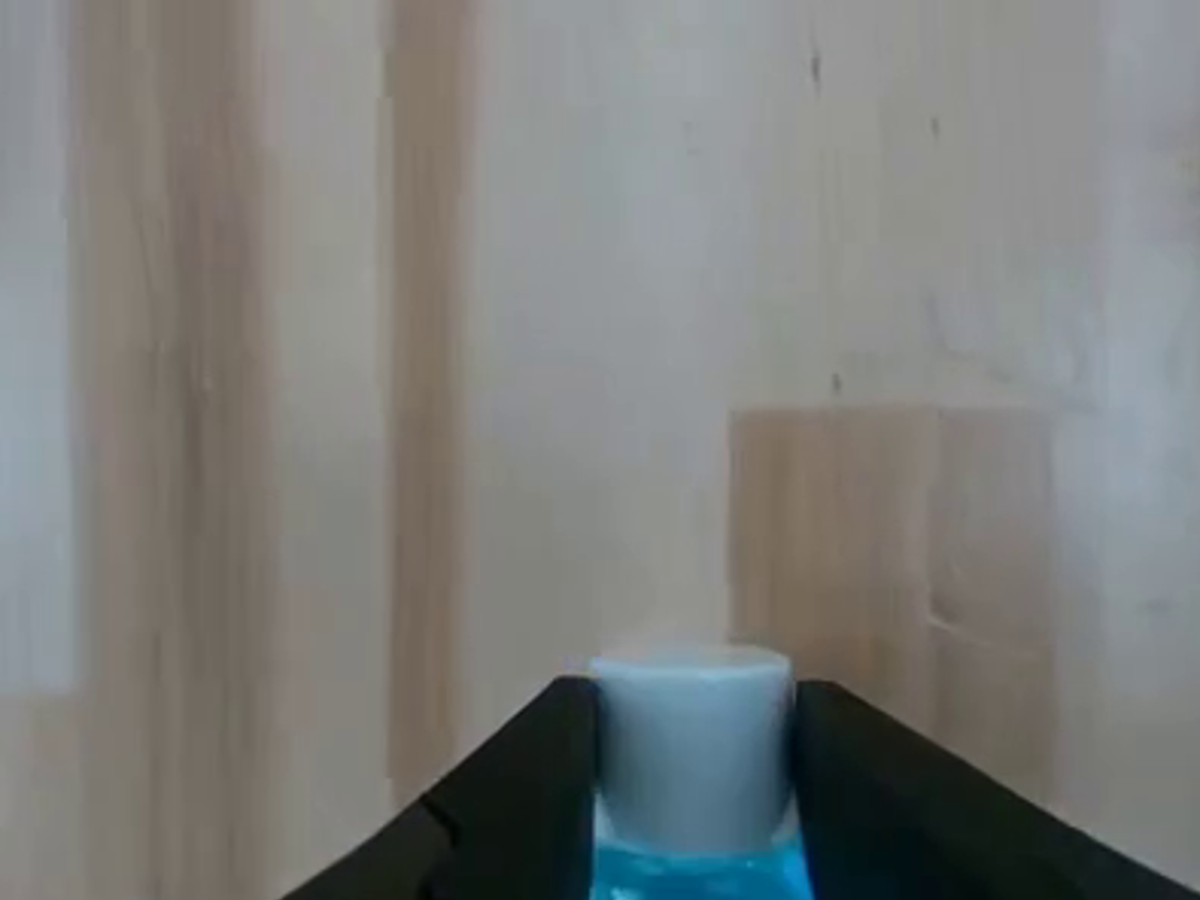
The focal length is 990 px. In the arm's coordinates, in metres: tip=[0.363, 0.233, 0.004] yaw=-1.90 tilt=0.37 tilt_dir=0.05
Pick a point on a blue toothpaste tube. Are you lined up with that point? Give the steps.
Blue toothpaste tube: pixel (691, 895)
Going straight down, the gripper lands at: (697, 718)
Gap right in the image ≈ -0.001 m
Gap up in the image ≈ -0.019 m
Image right, in the arm's axes = (cos(yaw), sin(yaw)) = (cos(-1.90), sin(-1.90)) = (-0.323, -0.946)
Image up, in the arm's axes = (-sin(yaw), cos(yaw)) = (0.946, -0.323)
Move = gap right · image right + gap up · image up = -0.001 · (-0.323, -0.946) + (-0.019) · (0.946, -0.323) = (-0.018, 0.007) m
New position = tip + move = (0.363, 0.233) + (-0.018, 0.007) = (0.345, 0.240) m
Distance to move = √((-0.018)² + 0.007²) = 0.019 m
Lined up (within 0.02 m)? 0.019 < 0.02, so yes
